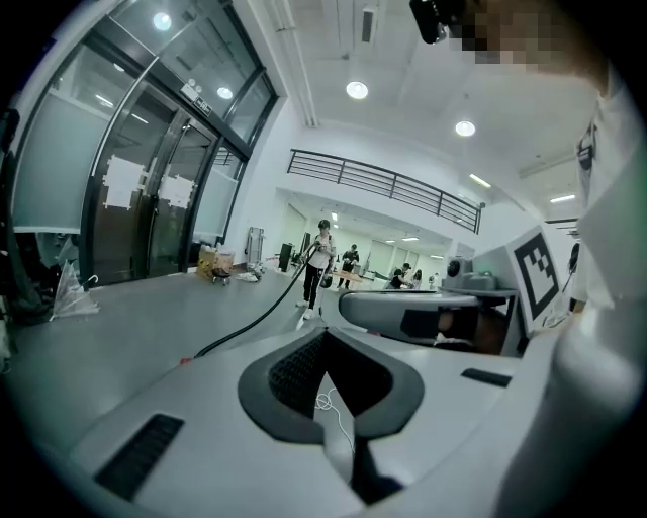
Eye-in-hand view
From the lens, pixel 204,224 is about 2.4 meters away.
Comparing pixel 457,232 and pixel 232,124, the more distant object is pixel 457,232.
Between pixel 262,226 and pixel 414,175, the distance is 4.7 meters.
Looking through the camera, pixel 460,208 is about 3.8 meters away.
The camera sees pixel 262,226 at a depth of 4.0 meters.
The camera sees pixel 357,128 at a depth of 3.9 meters.
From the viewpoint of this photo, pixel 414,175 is 3.9 meters away.
